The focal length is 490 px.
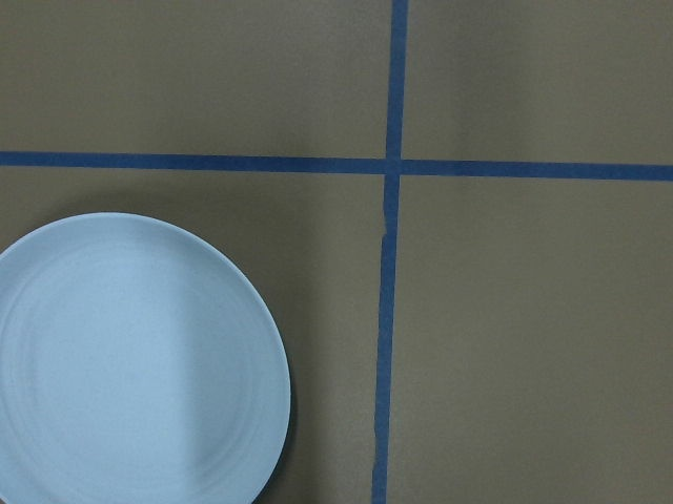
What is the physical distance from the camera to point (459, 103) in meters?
0.31

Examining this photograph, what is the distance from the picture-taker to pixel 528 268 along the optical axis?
31.7 centimetres

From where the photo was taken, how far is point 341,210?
1.056 ft

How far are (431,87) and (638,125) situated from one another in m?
0.13

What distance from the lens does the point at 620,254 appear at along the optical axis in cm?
31.2

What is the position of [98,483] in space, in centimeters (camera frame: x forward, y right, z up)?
(33.6, -16.6, -16.2)

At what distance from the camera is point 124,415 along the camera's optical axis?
1.106 ft

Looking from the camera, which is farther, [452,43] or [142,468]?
[142,468]

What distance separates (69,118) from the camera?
0.33m

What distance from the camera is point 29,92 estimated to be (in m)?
0.33

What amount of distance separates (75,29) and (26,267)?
0.529 ft

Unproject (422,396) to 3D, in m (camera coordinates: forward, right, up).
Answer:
(0.328, 0.057, -0.099)

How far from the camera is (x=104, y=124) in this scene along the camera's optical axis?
0.33 metres

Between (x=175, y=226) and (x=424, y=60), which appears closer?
(x=424, y=60)

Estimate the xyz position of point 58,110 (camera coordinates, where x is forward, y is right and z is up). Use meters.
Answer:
(0.329, -0.189, 0.095)

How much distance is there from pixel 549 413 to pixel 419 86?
23.2 cm

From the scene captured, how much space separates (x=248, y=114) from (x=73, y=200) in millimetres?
136

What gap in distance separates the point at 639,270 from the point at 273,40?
279 millimetres

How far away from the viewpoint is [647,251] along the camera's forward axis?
311 millimetres

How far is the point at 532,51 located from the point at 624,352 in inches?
7.99
